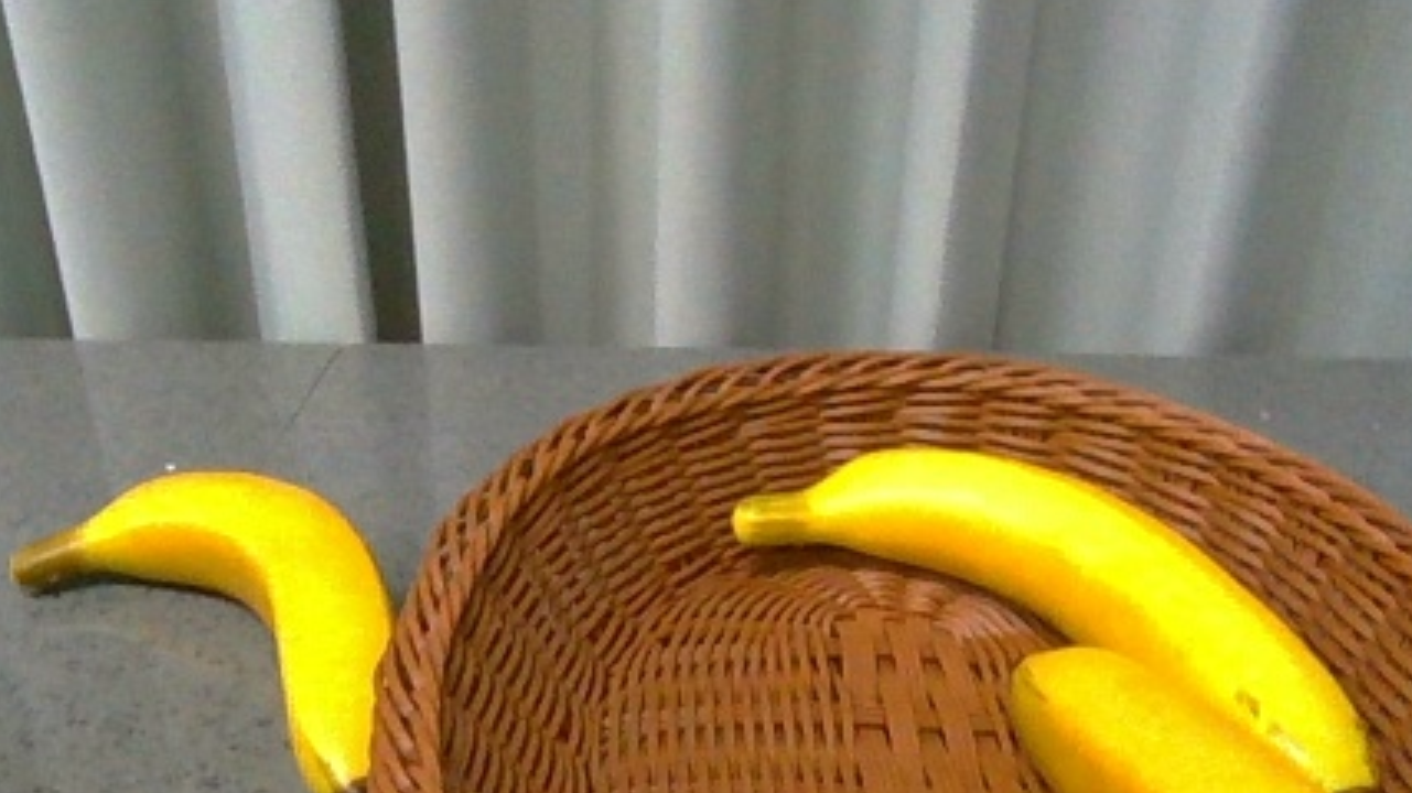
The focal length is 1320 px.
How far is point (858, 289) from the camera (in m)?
0.667
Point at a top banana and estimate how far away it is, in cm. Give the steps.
Position in the image: (1023, 530)
Endpoints: (829, 476), (1343, 695)
Apparent size = sqrt((1343 - 829)^2 + (695 - 476)^2) = 559 px
Real size: about 15.8 cm
Distance = focal length * real size / apparent size = 1320 * 15.8 / 559 = 37.3 cm
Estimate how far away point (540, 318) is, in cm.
66.9
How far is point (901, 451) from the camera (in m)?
0.419
